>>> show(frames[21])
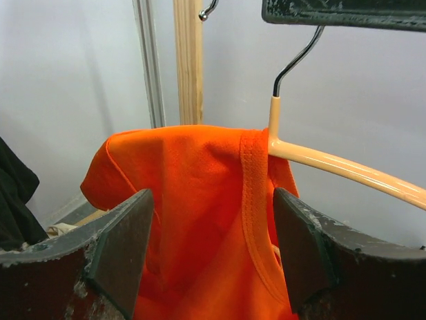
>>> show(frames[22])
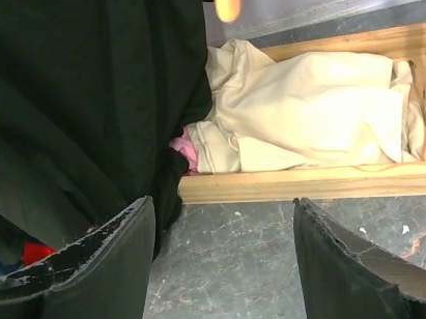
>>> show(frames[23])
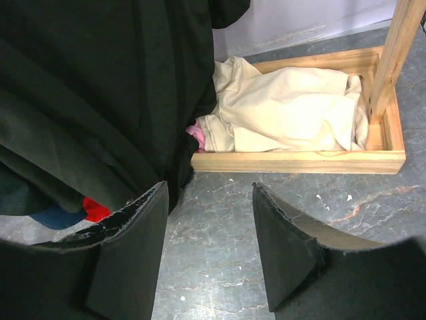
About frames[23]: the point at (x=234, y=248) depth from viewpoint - 449 millimeters
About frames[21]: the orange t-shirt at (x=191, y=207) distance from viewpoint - 174 millimeters
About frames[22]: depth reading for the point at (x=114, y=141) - 439 millimeters
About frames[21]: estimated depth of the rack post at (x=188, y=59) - 427 millimeters
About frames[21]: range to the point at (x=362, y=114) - 491 millimeters
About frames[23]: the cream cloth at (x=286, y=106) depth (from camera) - 447 millimeters
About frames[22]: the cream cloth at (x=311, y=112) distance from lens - 494 millimeters
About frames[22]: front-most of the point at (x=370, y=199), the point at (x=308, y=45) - the point at (x=370, y=199)
